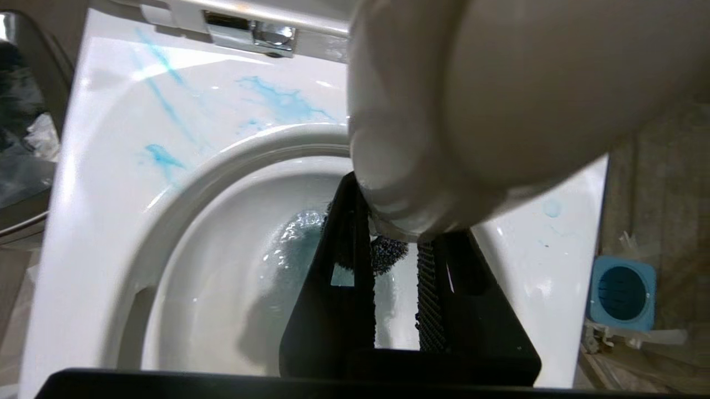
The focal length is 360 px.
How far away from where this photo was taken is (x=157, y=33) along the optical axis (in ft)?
0.835

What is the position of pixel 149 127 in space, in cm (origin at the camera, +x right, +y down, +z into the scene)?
(-14.2, -4.8, 24.6)

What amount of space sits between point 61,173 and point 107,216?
42 mm

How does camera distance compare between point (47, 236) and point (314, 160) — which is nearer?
point (47, 236)

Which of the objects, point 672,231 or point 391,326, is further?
point 672,231

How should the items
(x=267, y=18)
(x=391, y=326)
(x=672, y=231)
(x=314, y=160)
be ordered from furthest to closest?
(x=672, y=231) > (x=391, y=326) > (x=314, y=160) > (x=267, y=18)

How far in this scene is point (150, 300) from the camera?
28.5 centimetres

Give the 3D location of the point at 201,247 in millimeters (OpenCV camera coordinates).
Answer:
(-139, 45, 321)

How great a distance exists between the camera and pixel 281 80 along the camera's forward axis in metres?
0.259

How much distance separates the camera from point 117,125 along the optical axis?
24.4 cm

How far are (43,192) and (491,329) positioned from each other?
44.8cm

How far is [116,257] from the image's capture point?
0.765 feet

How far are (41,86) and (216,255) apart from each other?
0.257 meters

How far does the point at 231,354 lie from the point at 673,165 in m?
0.866

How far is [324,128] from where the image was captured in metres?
0.261

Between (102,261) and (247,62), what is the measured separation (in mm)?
166

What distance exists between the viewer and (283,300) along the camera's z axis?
403mm

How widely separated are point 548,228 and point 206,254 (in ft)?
0.953

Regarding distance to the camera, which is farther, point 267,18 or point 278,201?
point 278,201

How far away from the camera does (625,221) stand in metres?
0.666

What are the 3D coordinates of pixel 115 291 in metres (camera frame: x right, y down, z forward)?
(-0.157, 0.062, 0.232)

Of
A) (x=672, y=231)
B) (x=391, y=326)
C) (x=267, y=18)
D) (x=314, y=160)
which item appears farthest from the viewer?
(x=672, y=231)

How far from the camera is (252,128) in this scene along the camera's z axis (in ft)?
0.830
